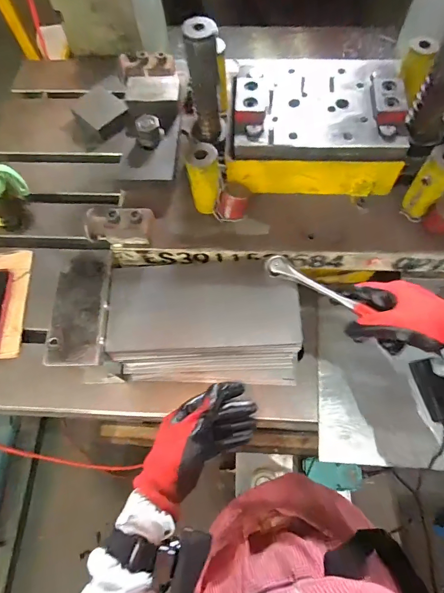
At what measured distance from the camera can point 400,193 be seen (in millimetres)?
530

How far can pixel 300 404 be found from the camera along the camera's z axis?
0.556 m

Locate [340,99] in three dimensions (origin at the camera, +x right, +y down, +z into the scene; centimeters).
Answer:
(16.1, -26.6, 50.0)

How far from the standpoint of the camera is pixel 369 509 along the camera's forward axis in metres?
1.200

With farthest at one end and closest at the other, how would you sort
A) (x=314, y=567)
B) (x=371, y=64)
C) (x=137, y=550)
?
(x=371, y=64) > (x=314, y=567) > (x=137, y=550)

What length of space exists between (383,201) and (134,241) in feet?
1.216

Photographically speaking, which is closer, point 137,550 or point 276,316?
point 137,550

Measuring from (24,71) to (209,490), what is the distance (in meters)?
1.305

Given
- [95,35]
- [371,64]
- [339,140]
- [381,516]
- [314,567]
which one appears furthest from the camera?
[381,516]

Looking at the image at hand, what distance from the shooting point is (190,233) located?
0.538 m

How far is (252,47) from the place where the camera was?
3.842 feet

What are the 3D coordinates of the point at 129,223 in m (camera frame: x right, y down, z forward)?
(-0.124, -0.097, 0.498)

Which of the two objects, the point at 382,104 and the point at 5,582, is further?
the point at 5,582

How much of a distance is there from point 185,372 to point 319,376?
0.212 meters

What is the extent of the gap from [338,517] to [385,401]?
0.192 m

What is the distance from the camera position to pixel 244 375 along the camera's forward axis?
56.0cm

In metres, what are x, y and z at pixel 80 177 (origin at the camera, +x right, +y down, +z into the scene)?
(-0.329, -0.274, 0.869)

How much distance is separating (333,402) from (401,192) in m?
0.328

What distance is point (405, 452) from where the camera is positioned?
1.695ft

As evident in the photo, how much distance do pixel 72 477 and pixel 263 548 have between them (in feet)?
4.870

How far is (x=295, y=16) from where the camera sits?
2.126m

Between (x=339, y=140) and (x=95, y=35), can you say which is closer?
(x=339, y=140)

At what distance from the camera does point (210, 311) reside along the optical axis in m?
0.540
